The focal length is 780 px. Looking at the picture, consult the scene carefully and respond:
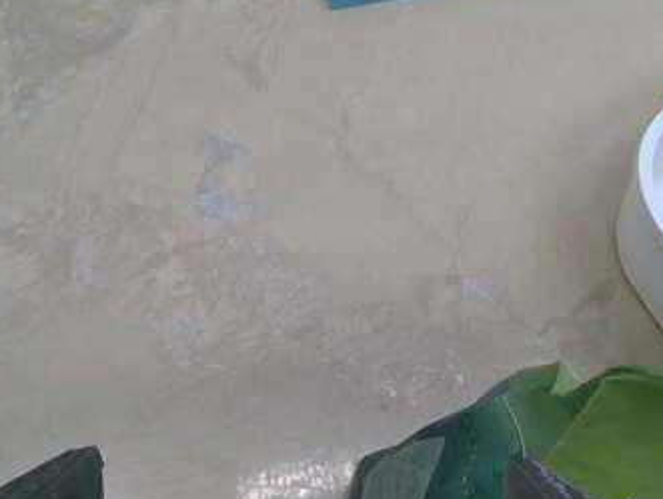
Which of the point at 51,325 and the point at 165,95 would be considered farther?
the point at 165,95

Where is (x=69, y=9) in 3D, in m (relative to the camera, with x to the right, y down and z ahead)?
(-0.161, -0.147, 0.500)

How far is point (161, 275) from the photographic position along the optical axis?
17.08 inches

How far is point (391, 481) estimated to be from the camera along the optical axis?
32.7 centimetres

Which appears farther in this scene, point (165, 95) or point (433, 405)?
point (165, 95)

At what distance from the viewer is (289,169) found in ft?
1.556

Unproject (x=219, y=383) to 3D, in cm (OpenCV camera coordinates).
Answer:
(-6.0, 7.2, 41.2)

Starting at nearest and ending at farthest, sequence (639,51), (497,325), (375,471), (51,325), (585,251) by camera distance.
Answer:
(375,471) < (51,325) < (497,325) < (585,251) < (639,51)

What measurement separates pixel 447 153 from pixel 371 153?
4.9 cm

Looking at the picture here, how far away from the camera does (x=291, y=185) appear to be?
470mm

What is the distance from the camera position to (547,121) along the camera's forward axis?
1.699ft

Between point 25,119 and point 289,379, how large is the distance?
216 millimetres

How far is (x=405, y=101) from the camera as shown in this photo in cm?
50.8

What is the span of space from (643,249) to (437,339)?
0.403 ft

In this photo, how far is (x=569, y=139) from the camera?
1.687 ft

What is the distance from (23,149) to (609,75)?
38.0 cm

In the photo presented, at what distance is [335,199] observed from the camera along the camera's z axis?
47.0cm

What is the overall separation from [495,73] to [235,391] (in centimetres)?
27.5

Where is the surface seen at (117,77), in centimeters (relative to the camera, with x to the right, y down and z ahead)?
(-12.9, -10.2, 48.4)

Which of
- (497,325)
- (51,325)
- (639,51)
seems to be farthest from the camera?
(639,51)

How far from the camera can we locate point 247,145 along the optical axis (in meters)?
0.477

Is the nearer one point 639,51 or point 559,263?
point 559,263

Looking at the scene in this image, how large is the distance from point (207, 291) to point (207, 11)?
0.629ft
